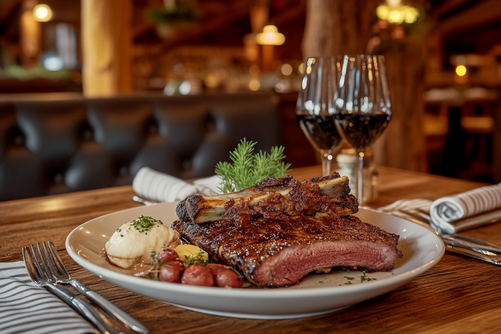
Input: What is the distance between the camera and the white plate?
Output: 50.2 cm
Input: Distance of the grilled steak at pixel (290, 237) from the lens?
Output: 57.8 cm
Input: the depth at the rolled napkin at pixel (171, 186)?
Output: 84.8 cm
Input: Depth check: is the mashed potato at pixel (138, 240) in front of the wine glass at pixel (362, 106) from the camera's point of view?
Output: Yes
